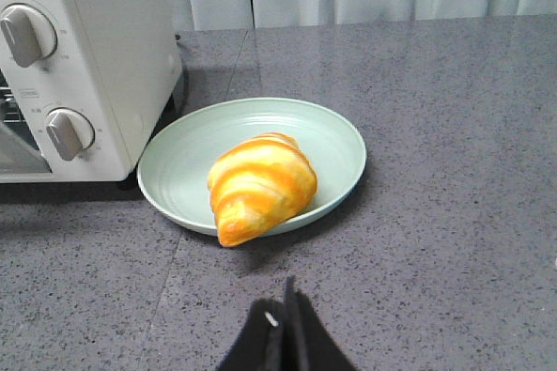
Query: from the fingertips to the bread, what's the x, y, z offset in inches? axes are x right, y up, z backward.
Result: -0.4, 1.9, -7.8
